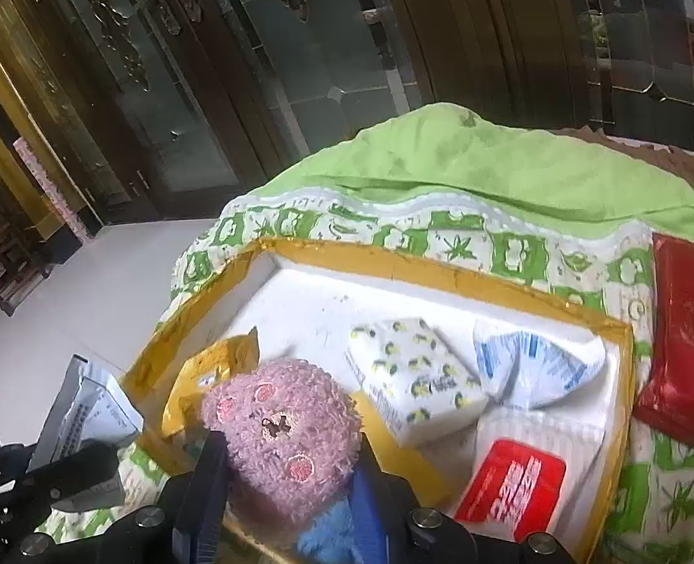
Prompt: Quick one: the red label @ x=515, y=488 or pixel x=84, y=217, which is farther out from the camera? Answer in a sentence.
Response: Of pixel x=84, y=217 and the red label @ x=515, y=488, the one farther from the camera is pixel x=84, y=217.

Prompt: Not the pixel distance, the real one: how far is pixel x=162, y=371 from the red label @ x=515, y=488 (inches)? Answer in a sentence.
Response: From pixel x=162, y=371 to the red label @ x=515, y=488 it is 9.7 in.

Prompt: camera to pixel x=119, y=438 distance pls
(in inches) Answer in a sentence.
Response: Seen from the camera, pixel x=119, y=438 lies at a depth of 6.1 in.

